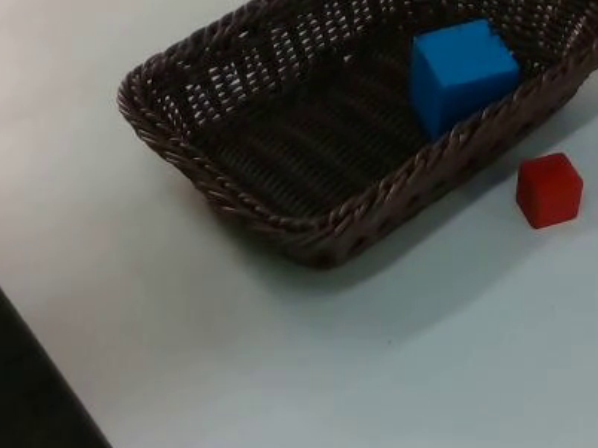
Hooking the red block seen at (548, 188) and towing it leftward across the picture would take it which way, away from the centre or toward the centre? Answer: toward the centre
Seen through the back of a slide of this image, which side holds the blue cube seen at (461, 72), right or left? Answer: left
The basket seen at (325, 249) is bigger than the red block seen at (548, 188) in real life: true or false? Answer: true
